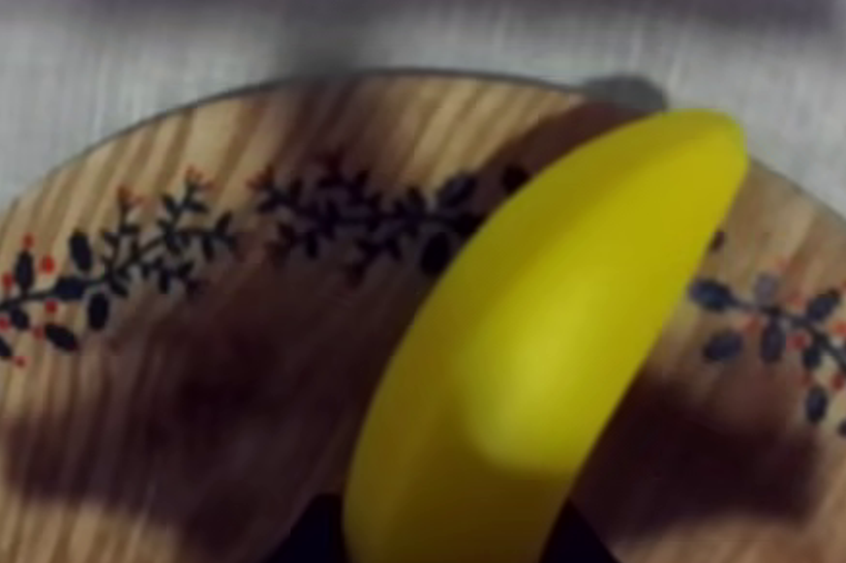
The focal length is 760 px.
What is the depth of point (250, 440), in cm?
13.8
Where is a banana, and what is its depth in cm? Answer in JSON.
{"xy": [543, 316], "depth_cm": 9.1}
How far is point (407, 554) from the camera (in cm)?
9.8
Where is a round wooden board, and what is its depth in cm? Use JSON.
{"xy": [113, 428], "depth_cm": 13.6}
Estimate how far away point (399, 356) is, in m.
0.10
